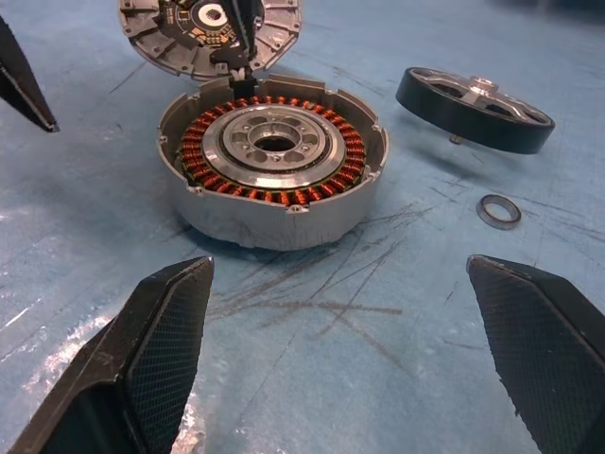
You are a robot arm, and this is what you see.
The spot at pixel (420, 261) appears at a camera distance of 15.8 centimeters.
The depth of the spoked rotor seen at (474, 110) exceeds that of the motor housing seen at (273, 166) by 2.6 centimeters.
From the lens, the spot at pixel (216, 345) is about 12.6 centimeters away.
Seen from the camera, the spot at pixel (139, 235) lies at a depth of 15.4 centimeters.
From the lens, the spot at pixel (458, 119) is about 17.7 centimeters away.
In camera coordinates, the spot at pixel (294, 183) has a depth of 14.3 centimeters.
